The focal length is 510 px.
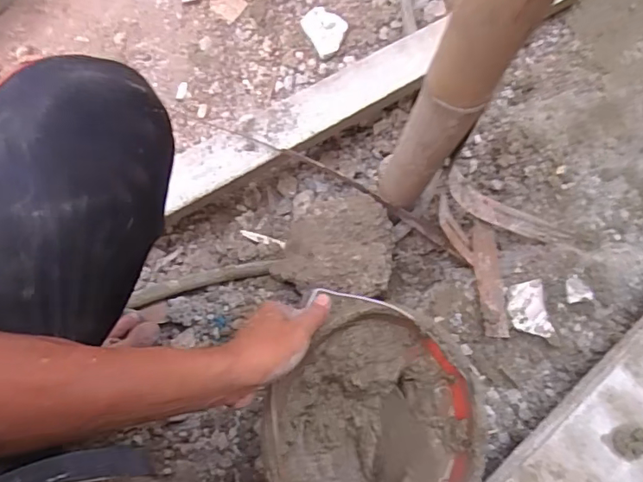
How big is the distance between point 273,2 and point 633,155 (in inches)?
24.43

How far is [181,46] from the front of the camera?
2.839 ft

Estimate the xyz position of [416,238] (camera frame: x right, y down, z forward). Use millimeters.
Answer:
(143, -3, 757)

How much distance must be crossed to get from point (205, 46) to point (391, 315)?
59.0 centimetres

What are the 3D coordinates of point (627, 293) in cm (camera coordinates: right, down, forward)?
(39.8, 6.8, 64.9)

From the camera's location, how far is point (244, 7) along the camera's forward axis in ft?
2.868

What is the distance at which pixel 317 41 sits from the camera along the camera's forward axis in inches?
33.61

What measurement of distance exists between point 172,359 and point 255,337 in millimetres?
73

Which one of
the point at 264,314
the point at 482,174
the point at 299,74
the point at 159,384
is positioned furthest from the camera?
the point at 299,74

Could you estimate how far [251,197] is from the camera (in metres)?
0.824

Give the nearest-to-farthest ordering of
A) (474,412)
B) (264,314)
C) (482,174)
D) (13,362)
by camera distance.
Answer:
(13,362), (264,314), (474,412), (482,174)

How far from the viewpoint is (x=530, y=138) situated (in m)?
0.746

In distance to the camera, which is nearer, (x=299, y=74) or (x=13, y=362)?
(x=13, y=362)

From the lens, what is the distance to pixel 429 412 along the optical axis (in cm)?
56.5

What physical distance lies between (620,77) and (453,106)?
1.558 feet

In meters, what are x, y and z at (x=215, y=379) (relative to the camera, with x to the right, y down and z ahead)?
(-0.084, 0.110, 0.408)

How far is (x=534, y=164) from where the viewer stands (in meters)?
0.741

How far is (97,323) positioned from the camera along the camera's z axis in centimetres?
38.9

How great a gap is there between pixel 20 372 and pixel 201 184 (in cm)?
38.7

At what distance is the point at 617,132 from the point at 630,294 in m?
0.235

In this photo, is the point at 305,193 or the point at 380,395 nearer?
the point at 380,395

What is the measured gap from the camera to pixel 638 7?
0.771m

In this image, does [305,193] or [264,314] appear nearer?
[264,314]
